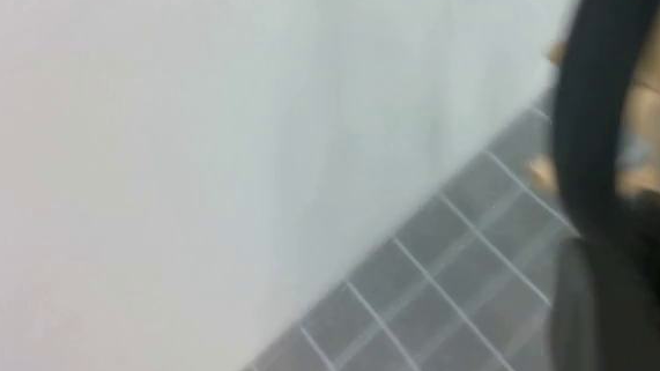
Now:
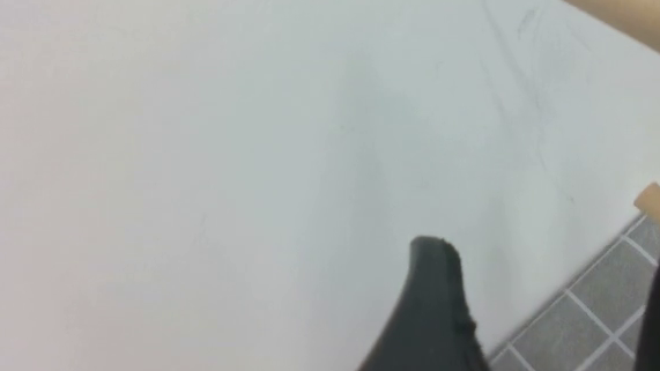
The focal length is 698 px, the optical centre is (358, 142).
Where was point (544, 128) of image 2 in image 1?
[480, 12]
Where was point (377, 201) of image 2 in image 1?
[345, 65]
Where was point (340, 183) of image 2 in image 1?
[317, 47]
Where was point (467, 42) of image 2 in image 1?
out of view
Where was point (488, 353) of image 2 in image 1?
[422, 202]
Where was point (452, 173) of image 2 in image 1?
[405, 46]
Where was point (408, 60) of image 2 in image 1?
out of view
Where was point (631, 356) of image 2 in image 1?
[536, 199]
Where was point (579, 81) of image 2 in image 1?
out of view
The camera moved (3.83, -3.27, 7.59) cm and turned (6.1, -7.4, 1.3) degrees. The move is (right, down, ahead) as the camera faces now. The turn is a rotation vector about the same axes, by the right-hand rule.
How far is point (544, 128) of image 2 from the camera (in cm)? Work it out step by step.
In image 1: (480, 12)
Lens distortion: small
Corrected for the turn = (480, 12) rotated by (-6.1, 7.4, -1.3) degrees = (571, 81)
Parallax in y = 81 − 128 = -47 px
Pixels from centre = 81 − 142 = -61 px
Depth = (focal length × move down − pixels from centre × move ahead) ÷ parallax = (698 × (-3.27) − (-61) × 7.59) ÷ (-47) = (-2282.46 − (-462.99)) ÷ (-47) = -1819.47 ÷ (-47) = 38.7 cm
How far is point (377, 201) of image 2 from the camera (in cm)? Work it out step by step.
In image 1: (345, 65)
Lens distortion: small
Corrected for the turn = (345, 65) rotated by (-6.1, 7.4, -1.3) degrees = (434, 139)
Parallax in y = 139 − 201 = -62 px
Pixels from centre = 139 − 142 = -3 px
Depth = (focal length × move down − pixels from centre × move ahead) ÷ parallax = (698 × (-3.27) − (-3) × 7.59) ÷ (-62) = (-2282.46 − (-22.77)) ÷ (-62) = -2259.69 ÷ (-62) = 36.4 cm
